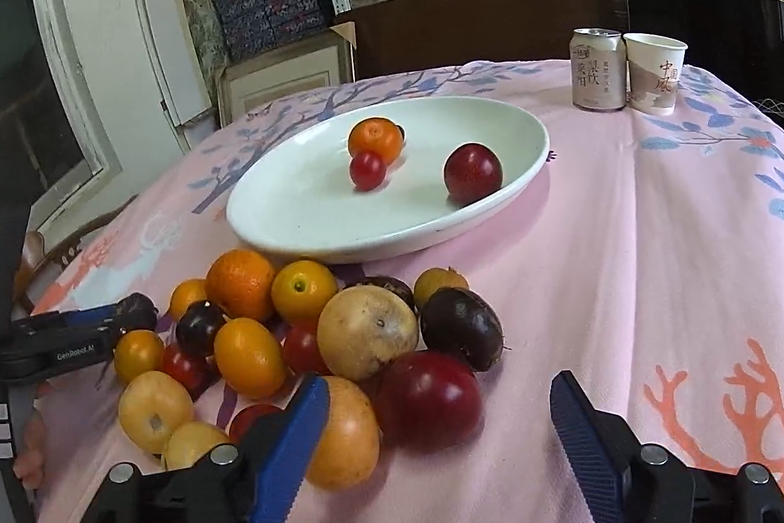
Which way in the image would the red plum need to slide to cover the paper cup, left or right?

Right

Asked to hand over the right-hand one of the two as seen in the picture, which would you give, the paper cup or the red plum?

The paper cup

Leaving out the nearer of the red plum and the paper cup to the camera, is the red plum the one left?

No

